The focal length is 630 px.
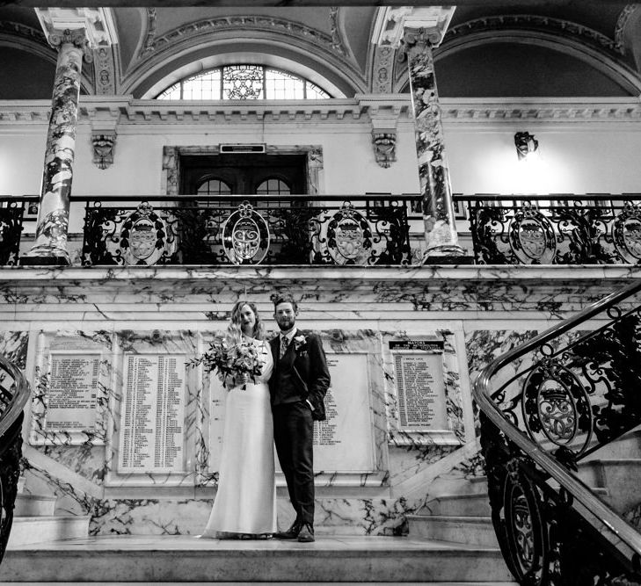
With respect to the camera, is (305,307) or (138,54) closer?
(305,307)

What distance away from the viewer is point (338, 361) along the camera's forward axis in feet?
25.5

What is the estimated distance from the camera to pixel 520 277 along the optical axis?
8070 mm

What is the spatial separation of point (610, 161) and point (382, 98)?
512 centimetres

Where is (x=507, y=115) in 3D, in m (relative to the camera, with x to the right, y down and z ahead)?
(4.04, -3.83, 13.62)

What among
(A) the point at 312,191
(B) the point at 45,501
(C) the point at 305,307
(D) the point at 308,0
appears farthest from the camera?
(A) the point at 312,191

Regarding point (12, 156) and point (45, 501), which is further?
point (12, 156)

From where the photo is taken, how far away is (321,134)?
522 inches

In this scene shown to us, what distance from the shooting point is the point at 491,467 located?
405cm

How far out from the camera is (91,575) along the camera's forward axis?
14.0 ft

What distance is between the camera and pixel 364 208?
9.05 metres

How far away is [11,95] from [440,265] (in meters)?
10.4

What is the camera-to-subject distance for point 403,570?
4258 millimetres

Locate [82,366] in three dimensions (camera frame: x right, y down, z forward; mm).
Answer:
(-2861, 887, 7590)

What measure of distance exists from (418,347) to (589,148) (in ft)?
27.4

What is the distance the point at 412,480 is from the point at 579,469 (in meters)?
2.31

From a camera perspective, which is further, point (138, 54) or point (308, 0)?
point (138, 54)

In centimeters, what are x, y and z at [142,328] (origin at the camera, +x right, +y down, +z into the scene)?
(-221, 44, 783)

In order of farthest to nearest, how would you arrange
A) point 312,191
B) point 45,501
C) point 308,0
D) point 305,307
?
point 312,191 > point 305,307 > point 45,501 > point 308,0

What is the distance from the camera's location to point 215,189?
1315 centimetres

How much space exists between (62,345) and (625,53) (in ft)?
44.1

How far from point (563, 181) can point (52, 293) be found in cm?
1036

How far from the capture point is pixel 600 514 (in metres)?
2.92
